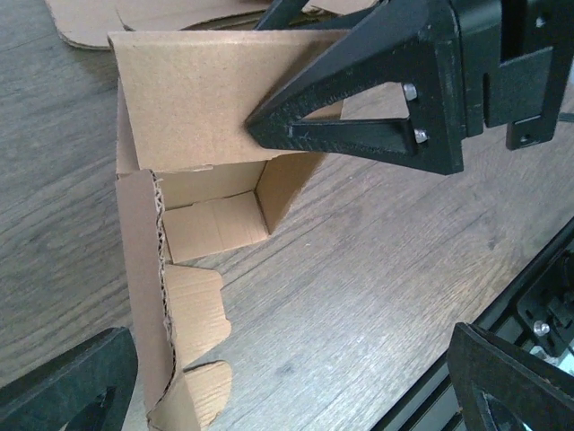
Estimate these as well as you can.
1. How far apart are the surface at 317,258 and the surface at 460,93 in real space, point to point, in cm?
roughly 25.9 cm
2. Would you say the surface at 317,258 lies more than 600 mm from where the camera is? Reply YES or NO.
NO
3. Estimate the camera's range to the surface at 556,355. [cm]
Roughly 36.7 cm.
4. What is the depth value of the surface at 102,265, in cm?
Maybe 29.5 cm.
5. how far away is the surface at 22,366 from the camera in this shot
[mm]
Estimated at 261 mm.
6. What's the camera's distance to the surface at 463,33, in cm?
The depth is 8.2 cm.
